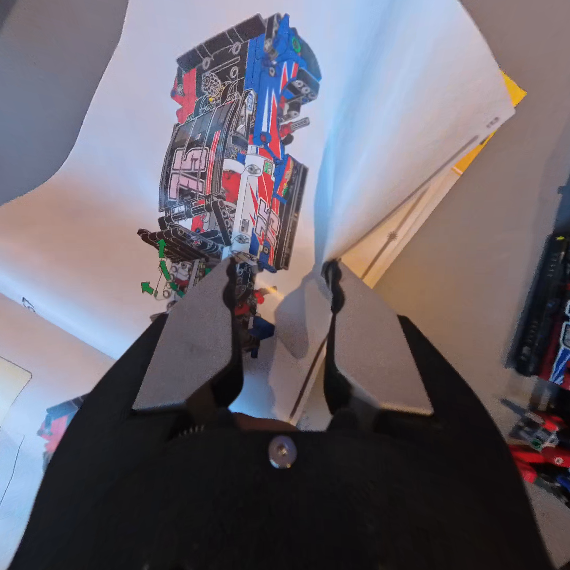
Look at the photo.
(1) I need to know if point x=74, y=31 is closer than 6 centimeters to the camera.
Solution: no
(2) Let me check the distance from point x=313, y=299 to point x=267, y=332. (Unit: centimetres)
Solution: 3.7 centimeters
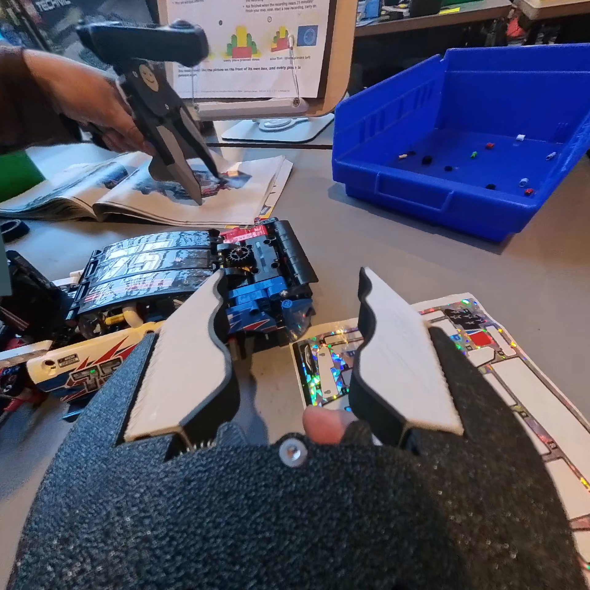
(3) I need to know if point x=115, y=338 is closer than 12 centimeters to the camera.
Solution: no
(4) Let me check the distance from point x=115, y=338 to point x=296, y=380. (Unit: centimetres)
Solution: 12.7 centimeters
